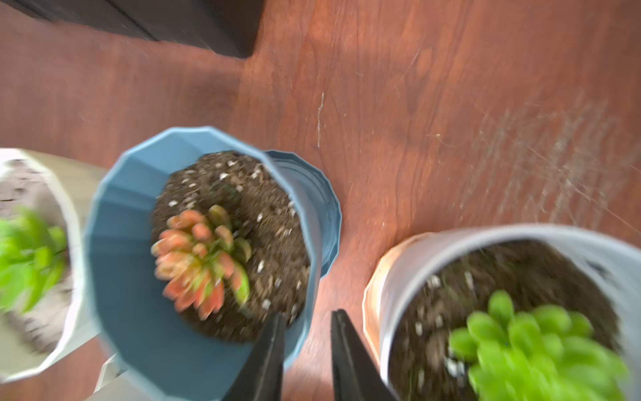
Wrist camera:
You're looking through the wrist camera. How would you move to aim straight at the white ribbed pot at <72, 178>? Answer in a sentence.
You'd go 5.9 inches to the left and 1.4 inches up.

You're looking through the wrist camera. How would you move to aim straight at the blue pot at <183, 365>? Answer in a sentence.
You'd go 3.0 inches to the left and 2.2 inches down.

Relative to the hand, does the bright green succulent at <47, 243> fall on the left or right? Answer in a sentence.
It's left for the bright green succulent at <47, 243>.

